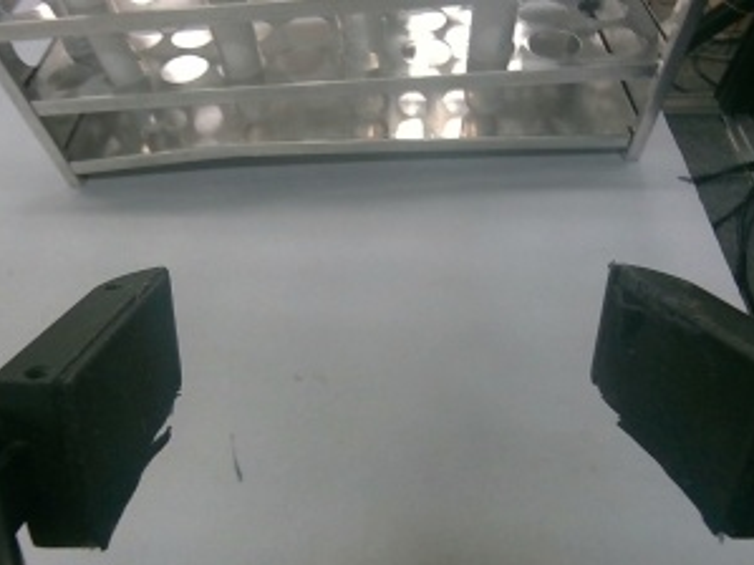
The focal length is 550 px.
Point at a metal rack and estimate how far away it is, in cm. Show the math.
Location: (150, 81)
Edge pixels: (8, 92), (664, 92)
Apparent size = 664 − 8 = 656 px
True size ≈ 24.2 cm
Depth = focal length × true size / apparent size = 550 × 24.2 / 656 = 20.3 cm
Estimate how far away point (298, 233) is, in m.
0.213
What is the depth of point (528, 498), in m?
0.148
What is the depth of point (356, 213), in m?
0.216
